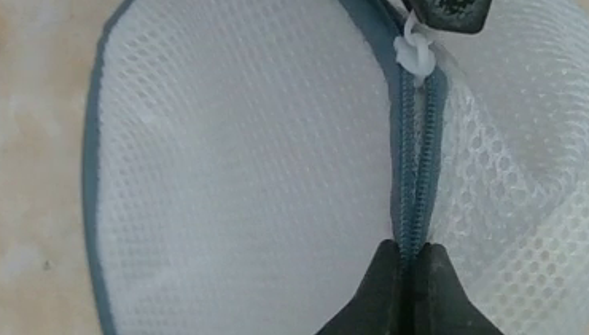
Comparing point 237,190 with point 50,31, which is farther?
point 50,31

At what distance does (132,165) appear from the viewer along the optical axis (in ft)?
0.76

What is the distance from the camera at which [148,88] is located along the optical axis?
0.729ft

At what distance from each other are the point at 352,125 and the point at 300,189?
0.079 feet

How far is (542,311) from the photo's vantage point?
0.15 meters

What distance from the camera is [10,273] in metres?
0.34

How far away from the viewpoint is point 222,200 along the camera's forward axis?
0.682 ft

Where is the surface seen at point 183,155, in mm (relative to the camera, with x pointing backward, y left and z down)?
(-217, 32, -4)

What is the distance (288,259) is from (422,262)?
0.07 metres

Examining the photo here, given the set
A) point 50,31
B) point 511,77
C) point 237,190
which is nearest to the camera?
point 511,77

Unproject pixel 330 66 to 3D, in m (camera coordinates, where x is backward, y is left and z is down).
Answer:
(-0.178, -0.010, -0.026)

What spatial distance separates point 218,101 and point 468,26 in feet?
0.30

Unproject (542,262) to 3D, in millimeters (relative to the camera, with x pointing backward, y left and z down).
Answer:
(-150, -56, 22)

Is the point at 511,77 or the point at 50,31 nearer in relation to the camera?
the point at 511,77

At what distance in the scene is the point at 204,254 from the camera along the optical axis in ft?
0.70

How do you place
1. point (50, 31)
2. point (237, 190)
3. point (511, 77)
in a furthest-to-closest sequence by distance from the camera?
point (50, 31)
point (237, 190)
point (511, 77)

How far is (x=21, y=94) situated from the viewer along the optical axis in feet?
1.08

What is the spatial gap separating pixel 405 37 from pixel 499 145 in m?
0.03

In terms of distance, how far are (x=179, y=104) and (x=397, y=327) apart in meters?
0.13

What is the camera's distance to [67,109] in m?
0.32

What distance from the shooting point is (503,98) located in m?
0.16
